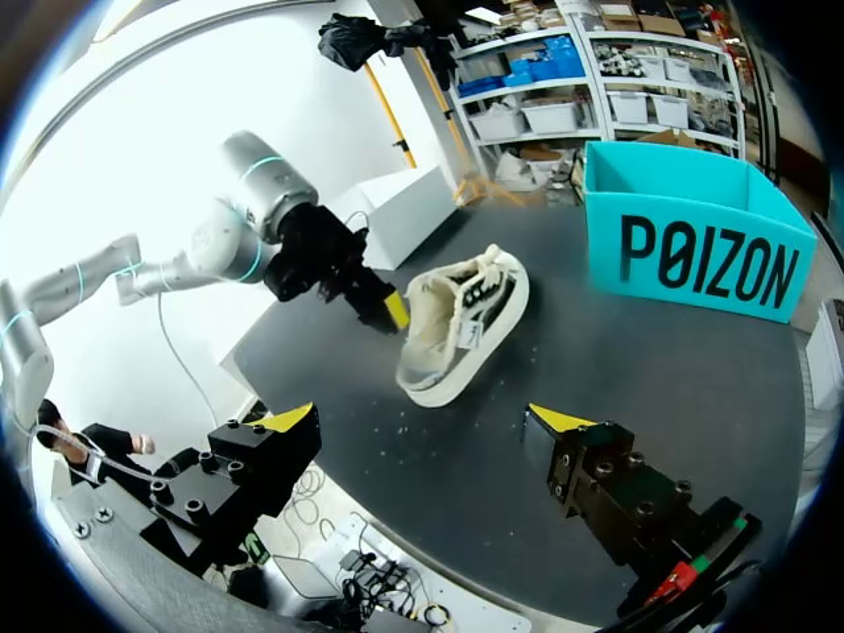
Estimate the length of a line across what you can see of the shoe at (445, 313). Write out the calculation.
True span ≈ 13.7 cm
Edges: (409, 284), (492, 352)
Span in the image = √((492 - 409)² + (352 - 284)²) = 107 px
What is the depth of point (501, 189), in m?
2.30
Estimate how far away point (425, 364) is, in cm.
32.4
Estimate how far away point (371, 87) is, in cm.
157.4
